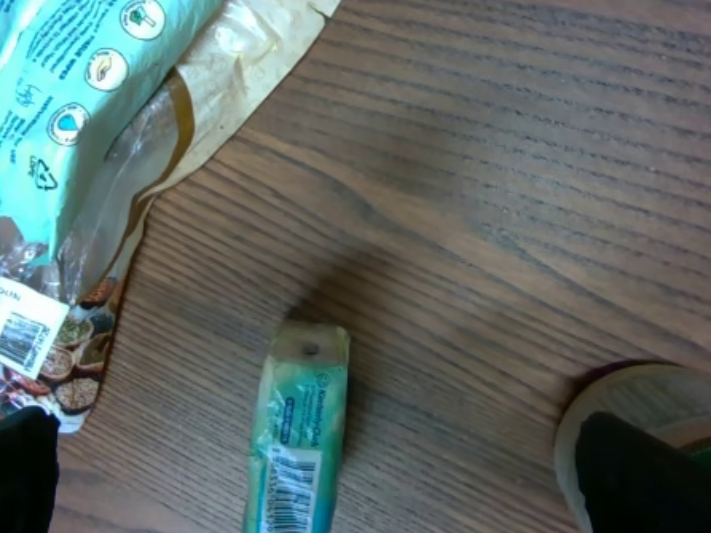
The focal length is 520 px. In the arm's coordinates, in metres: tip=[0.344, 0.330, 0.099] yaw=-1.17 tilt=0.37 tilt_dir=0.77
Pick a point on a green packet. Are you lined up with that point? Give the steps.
Green packet: pixel (305, 379)
Where the gripper would land: (369, 313)
Error right in the picture ≈ -0.016 m
Error up in the picture ≈ -0.009 m
Picture right, in the arm's axes = (cos(yaw), sin(yaw)) = (cos(-1.17), sin(-1.17)) = (0.390, -0.921)
Picture up, in the arm's axes = (-sin(yaw), cos(yaw)) = (0.921, 0.390)
Move = error right · picture right + error up · picture up = -0.016 · (0.390, -0.921) + (-0.009) · (0.921, 0.390) = (-0.015, 0.011) m
Target = tip + move = (0.344, 0.330) + (-0.015, 0.011) = (0.329, 0.341) m
Distance to move = √((-0.015)² + 0.011²) = 0.019 m
Lined up (within 0.02 m)? 0.019 < 0.02, so yes
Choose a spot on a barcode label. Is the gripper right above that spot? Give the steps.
Barcode label: pixel (294, 473)
Where the gripper would land: (369, 313)
Error right in the picture ≈ -0.018 m
Error up in the picture ≈ -0.037 m
Picture right, in the arm's axes = (cos(yaw), sin(yaw)) = (cos(-1.17), sin(-1.17)) = (0.390, -0.921)
Picture up, in the arm's axes = (-sin(yaw), cos(yaw)) = (0.921, 0.390)
Move = error right · picture right + error up · picture up = -0.018 · (0.390, -0.921) + (-0.037) · (0.921, 0.390) = (-0.041, 0.002) m
Target = tip + move = (0.344, 0.330) + (-0.041, 0.002) = (0.303, 0.332) m
Distance to move = √((-0.041)² + 0.002²) = 0.041 m
Lined up (within 0.02 m)? 0.041 ≥ 0.02, so no
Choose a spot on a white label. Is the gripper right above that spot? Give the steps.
White label: pixel (0, 315)
Where the gripper would land: (369, 313)
Error right in the picture ≈ -0.131 m
Error up in the picture ≈ 0.002 m
Picture right, in the arm's axes = (cos(yaw), sin(yaw)) = (cos(-1.17), sin(-1.17)) = (0.390, -0.921)
Picture up, in the arm's axes = (-sin(yaw), cos(yaw)) = (0.921, 0.390)
Move = error right · picture right + error up · picture up = -0.131 · (0.390, -0.921) + 0.002 · (0.921, 0.390) = (-0.049, 0.121) m
Target = tip + move = (0.344, 0.330) + (-0.049, 0.121) = (0.295, 0.451) m
Distance to move = √((-0.049)² + 0.121²) = 0.131 m
Lined up (within 0.02 m)? 0.131 ≥ 0.02, so no
